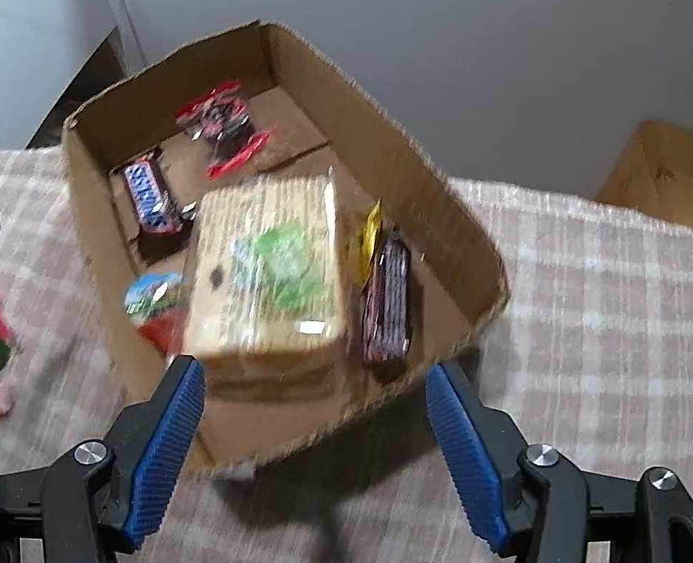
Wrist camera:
camera depth of the open cardboard box at (381, 135) (centimetres):
23.6
the spot at (120, 3) farther than the red-edged wrapper at (222, 121) by (centimetres):
32.9
dist the open cardboard box at (381, 135) to the spot at (657, 34) (centimetres):
59.5
farther of the pink checked cloth at (598, 317) and the dark bar at (388, 302):
pink checked cloth
the yellow wrapper at (371, 237) depth (from camera) (centimetres):
23.0
depth of the round snack at (150, 302) (centimetres):
22.6
the big cracker pack at (269, 272)/the spot at (80, 81) closer to camera:
big cracker pack at (269, 272)
the spot at (445, 281) camera depth (centimetres):
23.9
